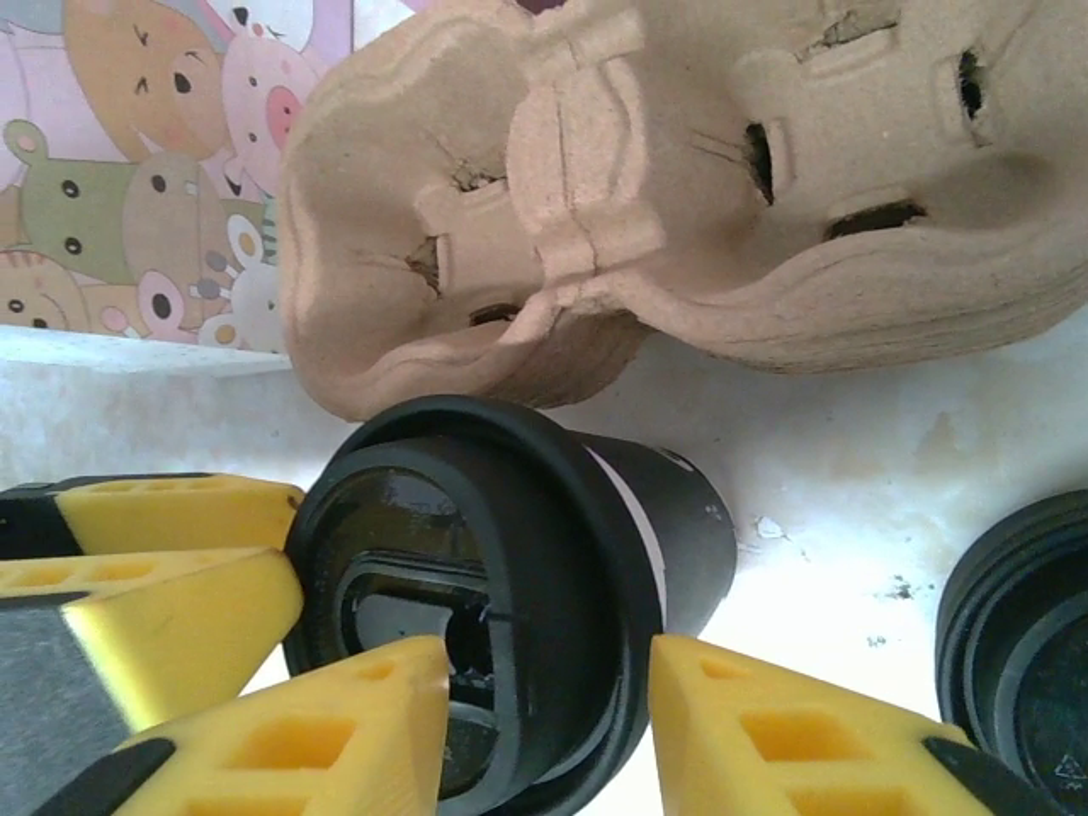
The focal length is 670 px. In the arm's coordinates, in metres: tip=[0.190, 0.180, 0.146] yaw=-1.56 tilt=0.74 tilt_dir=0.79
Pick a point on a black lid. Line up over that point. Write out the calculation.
Black lid: pixel (1014, 602)
Where the gripper would land: (588, 646)
Gap right in the image ≈ 0.059 m
Gap up in the image ≈ -0.005 m, ignoring height (the point only appears above the landing spot because of the viewpoint)
Image right, in the arm's axes = (cos(yaw), sin(yaw)) = (cos(-1.56), sin(-1.56)) = (0.011, -1.000)
Image up, in the arm's axes = (-sin(yaw), cos(yaw)) = (1.000, 0.011)
Move = gap right × image right + gap up × image up = 0.059 × (0.011, -1.000) + (-0.005) × (1.000, 0.011) = (-0.004, -0.059) m
Goal = tip + move = (0.190, 0.180) + (-0.004, -0.059) = (0.186, 0.121) m
Length of the move = √((-0.004)² + (-0.059)²) = 0.059 m
Lined up to begin with (within 0.02 m)? 0.059 ≥ 0.02, so no
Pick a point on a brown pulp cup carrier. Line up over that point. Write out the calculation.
Brown pulp cup carrier: pixel (787, 186)
Where the gripper would land: (588, 646)
Gap right in the image ≈ 0.016 m
Gap up in the image ≈ 0.093 m
Image right, in the arm's axes = (cos(yaw), sin(yaw)) = (cos(-1.56), sin(-1.56)) = (0.011, -1.000)
Image up, in the arm's axes = (-sin(yaw), cos(yaw)) = (1.000, 0.011)
Move = gap right × image right + gap up × image up = 0.016 × (0.011, -1.000) + 0.093 × (1.000, 0.011) = (0.093, -0.015) m
Goal = tip + move = (0.190, 0.180) + (0.093, -0.015) = (0.283, 0.165) m
Length of the move = √(0.093² + (-0.015)²) = 0.094 m
Lined up to begin with (within 0.02 m)? 0.094 ≥ 0.02, so no
